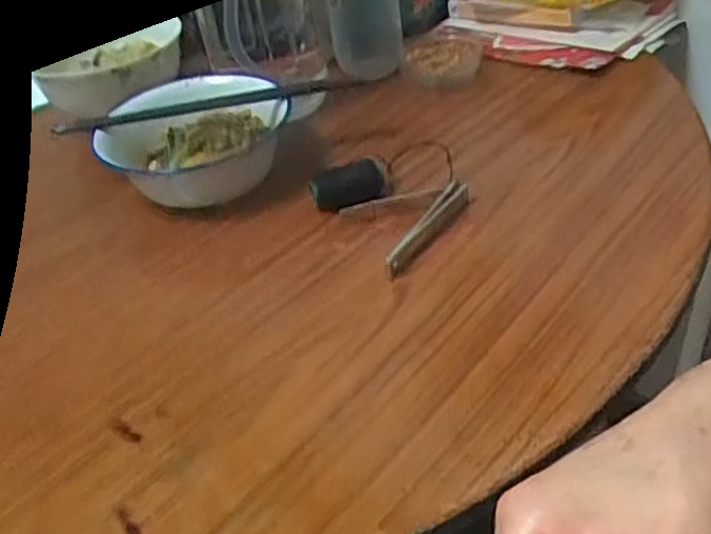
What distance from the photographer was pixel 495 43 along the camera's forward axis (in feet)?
2.394

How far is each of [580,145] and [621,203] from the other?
8.1 centimetres

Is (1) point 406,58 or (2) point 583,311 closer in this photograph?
(2) point 583,311

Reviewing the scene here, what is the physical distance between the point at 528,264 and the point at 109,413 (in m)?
0.270

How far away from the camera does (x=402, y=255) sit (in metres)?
0.456

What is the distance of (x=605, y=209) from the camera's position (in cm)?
47.9

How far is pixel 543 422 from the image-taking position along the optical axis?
0.350 m

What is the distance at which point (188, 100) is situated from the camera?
0.578 m

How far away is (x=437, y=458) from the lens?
34.2cm

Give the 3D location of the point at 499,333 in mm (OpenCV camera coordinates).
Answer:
(83, 39, 403)

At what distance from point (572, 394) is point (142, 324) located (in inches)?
10.67

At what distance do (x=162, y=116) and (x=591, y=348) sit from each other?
14.82 inches

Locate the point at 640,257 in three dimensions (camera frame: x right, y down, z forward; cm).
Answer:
(17.9, -0.6, 43.6)

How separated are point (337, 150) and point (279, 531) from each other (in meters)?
0.383

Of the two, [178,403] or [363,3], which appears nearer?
[178,403]

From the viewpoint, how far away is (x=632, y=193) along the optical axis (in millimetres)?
487

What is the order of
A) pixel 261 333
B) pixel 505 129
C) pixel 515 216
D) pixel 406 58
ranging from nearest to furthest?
pixel 261 333 < pixel 515 216 < pixel 505 129 < pixel 406 58

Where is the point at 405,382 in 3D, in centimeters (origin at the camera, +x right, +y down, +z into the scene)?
(2.8, 6.4, 38.6)

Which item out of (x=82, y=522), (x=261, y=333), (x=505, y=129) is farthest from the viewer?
(x=505, y=129)

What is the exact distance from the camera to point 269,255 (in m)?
0.487

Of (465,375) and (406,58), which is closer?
(465,375)

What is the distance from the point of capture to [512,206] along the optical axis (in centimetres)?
49.2

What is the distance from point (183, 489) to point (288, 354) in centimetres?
10.1
